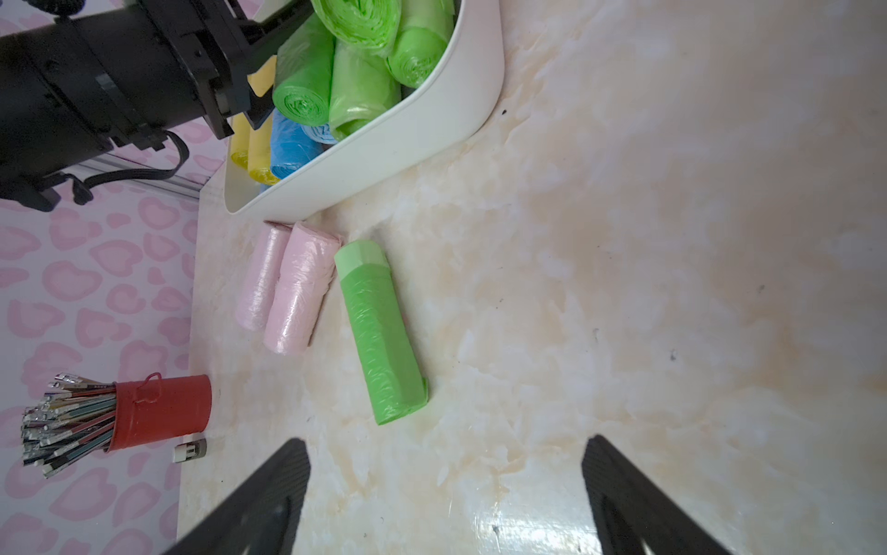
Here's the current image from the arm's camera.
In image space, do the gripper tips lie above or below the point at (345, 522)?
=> above
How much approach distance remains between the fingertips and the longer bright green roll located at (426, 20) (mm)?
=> 194
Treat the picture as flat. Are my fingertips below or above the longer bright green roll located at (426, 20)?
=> below
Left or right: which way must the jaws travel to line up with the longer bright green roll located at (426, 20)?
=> left
